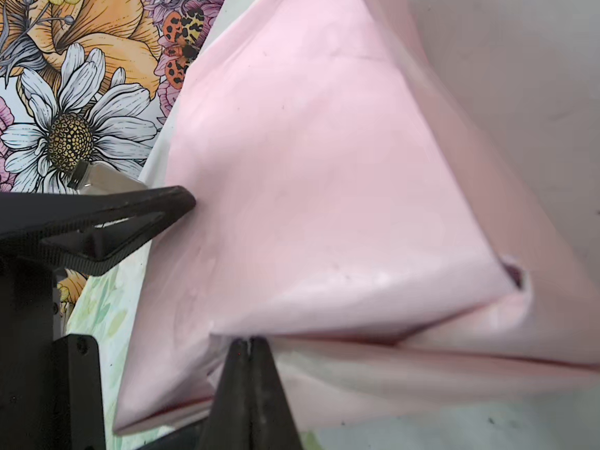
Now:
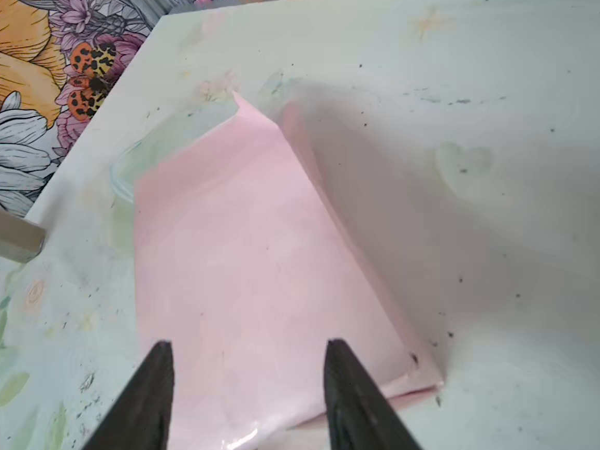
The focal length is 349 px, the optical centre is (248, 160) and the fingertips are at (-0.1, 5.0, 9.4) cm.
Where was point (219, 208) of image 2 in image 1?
[260, 68]
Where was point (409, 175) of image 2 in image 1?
out of view
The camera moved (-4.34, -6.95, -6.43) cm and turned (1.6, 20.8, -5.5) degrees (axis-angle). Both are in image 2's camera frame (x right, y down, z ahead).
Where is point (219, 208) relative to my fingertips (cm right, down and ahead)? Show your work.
Match in image 1: (260, 68)
Lens distortion: small
With the camera's turn undone = (260, 68) rotated by (-1.6, -20.8, 5.5) degrees = (139, 69)
Shift in y = 69 − 208 = -139 px
Pixels from centre = 69 − 160 = -91 px
Depth = (focal length × move down − pixels from centre × move ahead) / shift = (349 × (-6.95) − (-91) × (-6.43)) / (-139) = (-2425.55 − 585.13) / (-139) = -3010.68 / (-139) = 21.7 cm
Right of the camera ≈ -1.8 cm
Down from the camera ≈ 2.8 cm
Offset = (right, down, depth) − fingertips = (-1.8, 2.8, 21.7) − (-0.1, 5.0, 9.4) = (-1.7, -2.2, 12.3) cm
Between the fingers? no
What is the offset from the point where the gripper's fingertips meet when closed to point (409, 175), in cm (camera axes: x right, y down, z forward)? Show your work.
Match in image 1: out of view, so can't triangulate
Estimated depth ≈ 24.8 cm
Right of the camera = (x − centre x) × depth / focal length = (409 − 248) × 24.8 / 349 = 11.4 cm
Down from the camera = (y − centre y) × depth / focal length = (175 − 160) × 24.8 / 349 = 1.1 cm
Offset = (right, down, depth) − fingertips = (11.4, 1.1, 24.8) − (-0.1, 5.0, 9.4) = (11.5, -3.9, 15.4) cm
Between the fingers? no
